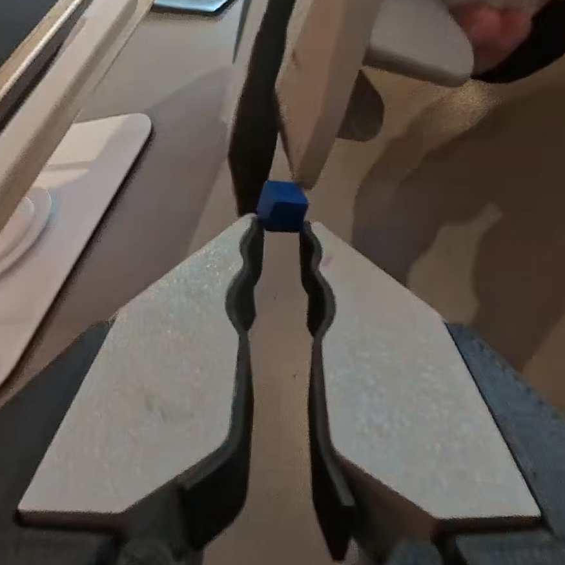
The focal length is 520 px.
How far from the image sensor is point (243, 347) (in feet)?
0.308

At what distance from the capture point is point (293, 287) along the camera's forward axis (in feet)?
0.763

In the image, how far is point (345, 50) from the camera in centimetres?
13.0

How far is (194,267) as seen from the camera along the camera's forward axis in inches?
4.35

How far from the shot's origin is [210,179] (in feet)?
0.996

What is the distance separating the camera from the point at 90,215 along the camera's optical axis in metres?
0.326

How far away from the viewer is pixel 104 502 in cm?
6.6

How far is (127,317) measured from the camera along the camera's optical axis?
0.097 meters

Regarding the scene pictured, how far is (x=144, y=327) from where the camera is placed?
94mm

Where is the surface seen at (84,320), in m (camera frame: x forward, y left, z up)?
(0.278, 0.106, -0.019)
